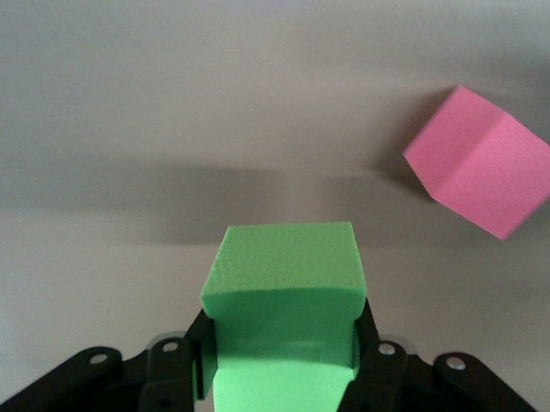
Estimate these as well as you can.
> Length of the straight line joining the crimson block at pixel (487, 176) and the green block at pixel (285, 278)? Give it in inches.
Approximately 5.2 inches.
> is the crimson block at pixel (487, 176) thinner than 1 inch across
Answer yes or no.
No
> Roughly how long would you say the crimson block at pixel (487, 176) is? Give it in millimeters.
I'd say 83 millimeters.
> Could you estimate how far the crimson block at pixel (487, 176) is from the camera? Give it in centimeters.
Estimated at 20.5 centimeters.
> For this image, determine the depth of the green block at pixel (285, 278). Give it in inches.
Estimated at 5.4 inches.
